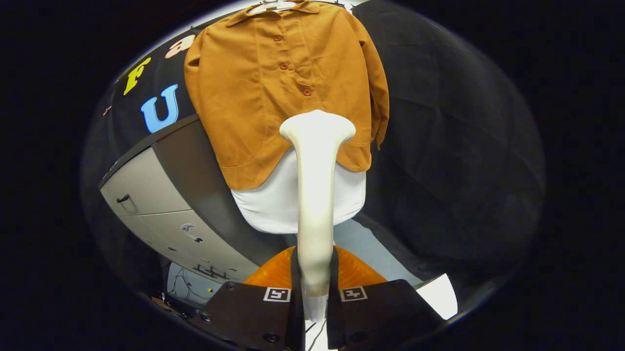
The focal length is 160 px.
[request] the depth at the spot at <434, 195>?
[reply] ~58.8 centimetres.
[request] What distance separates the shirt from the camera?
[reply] ~25.3 centimetres.
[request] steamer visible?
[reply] Yes.
